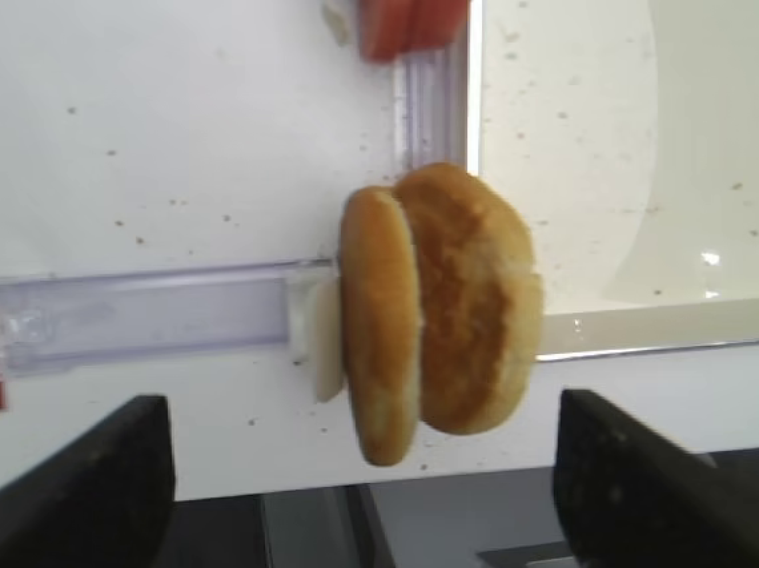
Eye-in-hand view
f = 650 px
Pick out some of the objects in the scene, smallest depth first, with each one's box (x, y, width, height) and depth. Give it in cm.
- bread bun: [340, 188, 82, 278], 16.8 cm
- bread bun: [393, 164, 150, 271], 18.5 cm
- clear plastic strip: [394, 37, 75, 135], 23.9 cm

